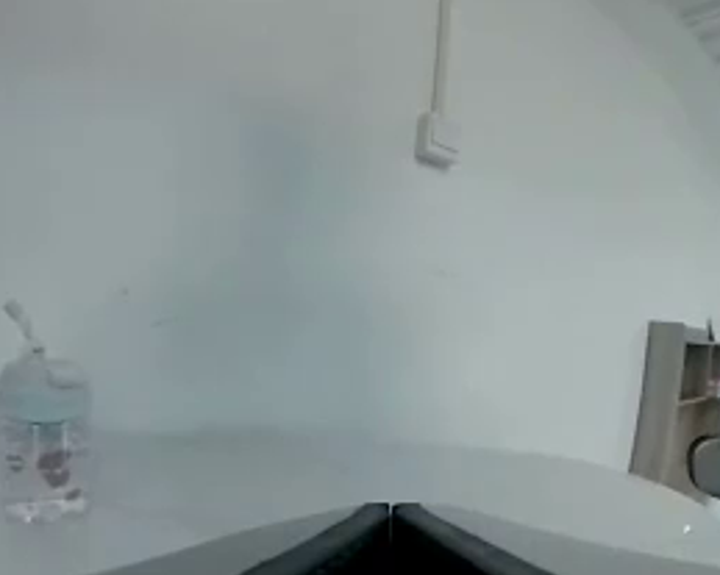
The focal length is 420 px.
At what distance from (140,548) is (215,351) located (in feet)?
1.00

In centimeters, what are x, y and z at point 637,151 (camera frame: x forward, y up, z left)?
(117.4, 45.0, -89.5)

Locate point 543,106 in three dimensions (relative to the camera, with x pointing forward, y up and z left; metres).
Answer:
(0.935, 0.448, -0.446)

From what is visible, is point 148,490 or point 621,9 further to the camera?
point 621,9

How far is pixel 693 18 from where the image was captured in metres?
1.50

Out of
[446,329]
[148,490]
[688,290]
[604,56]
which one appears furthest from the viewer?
[688,290]

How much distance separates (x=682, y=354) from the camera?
112.9 cm

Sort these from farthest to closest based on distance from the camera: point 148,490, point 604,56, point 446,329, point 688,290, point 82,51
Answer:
point 688,290 > point 604,56 > point 446,329 > point 82,51 > point 148,490

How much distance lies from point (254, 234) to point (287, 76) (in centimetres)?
26.6

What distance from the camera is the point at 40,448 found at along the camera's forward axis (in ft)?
0.99

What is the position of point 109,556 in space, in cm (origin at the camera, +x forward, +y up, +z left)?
(29.5, -23.0, 21.8)

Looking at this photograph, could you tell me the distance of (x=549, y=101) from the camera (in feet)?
3.10

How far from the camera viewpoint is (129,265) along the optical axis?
53.3 cm

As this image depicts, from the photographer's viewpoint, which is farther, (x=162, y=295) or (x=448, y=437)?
(x=448, y=437)

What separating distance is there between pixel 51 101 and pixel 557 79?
1.09 metres

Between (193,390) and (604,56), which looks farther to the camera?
(604,56)

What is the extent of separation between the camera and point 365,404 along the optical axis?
2.324 feet

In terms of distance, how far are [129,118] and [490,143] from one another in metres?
0.68

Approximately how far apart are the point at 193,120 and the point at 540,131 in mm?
774

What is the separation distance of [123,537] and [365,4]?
0.88 metres

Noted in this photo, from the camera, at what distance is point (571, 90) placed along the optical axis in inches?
39.20

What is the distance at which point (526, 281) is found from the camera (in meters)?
0.90

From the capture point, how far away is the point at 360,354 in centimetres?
70.2
